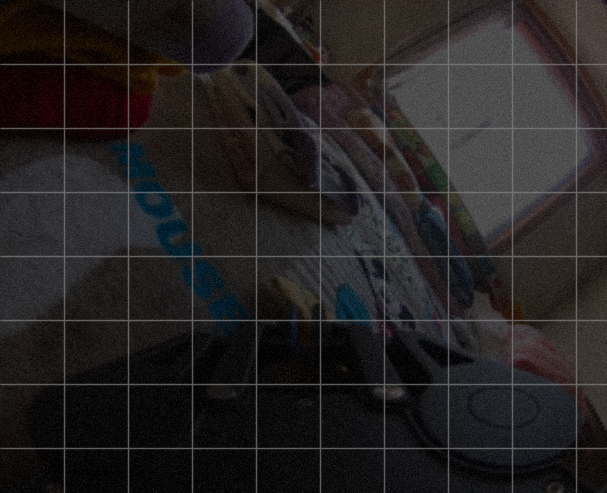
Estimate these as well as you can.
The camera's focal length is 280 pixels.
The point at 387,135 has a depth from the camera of 56 inches.
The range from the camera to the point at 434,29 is 49 inches.
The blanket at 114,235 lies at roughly 5 inches from the camera.
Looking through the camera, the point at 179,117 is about 10 inches away.
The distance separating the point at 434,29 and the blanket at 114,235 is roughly 77 inches.
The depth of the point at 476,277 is 65 inches.
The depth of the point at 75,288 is 4 inches.
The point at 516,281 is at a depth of 63 inches.
